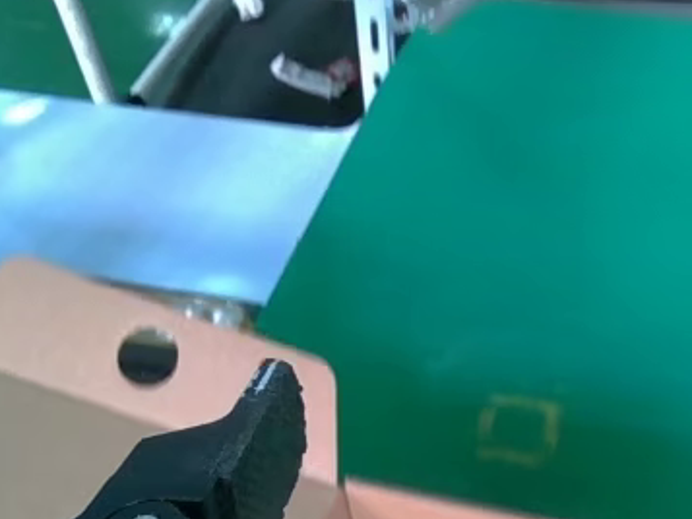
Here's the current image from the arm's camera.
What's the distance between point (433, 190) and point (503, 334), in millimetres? 135
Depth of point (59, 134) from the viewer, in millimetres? 891
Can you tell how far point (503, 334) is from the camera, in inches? 18
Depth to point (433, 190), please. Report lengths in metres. 0.56
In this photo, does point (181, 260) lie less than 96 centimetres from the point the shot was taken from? Yep.
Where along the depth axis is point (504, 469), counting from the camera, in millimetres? 398
